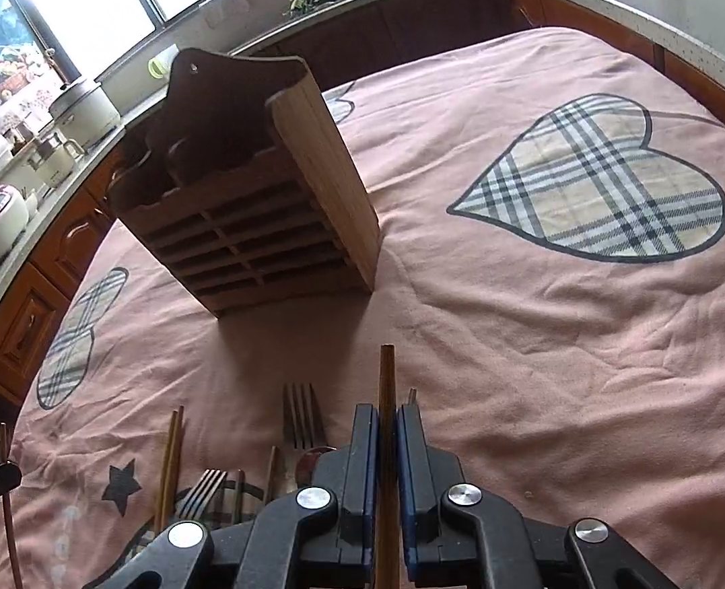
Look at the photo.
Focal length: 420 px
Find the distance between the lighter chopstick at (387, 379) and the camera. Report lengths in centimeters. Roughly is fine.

Looks like 13cm.

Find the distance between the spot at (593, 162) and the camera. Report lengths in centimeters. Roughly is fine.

Looks like 26cm.

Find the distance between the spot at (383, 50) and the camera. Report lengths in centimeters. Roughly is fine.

Looks like 118cm.

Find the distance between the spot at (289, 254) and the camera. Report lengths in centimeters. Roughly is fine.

Looks like 26cm.

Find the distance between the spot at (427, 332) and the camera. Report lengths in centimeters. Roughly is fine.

Looks like 23cm.

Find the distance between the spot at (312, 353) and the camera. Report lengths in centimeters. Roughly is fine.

Looks like 26cm.

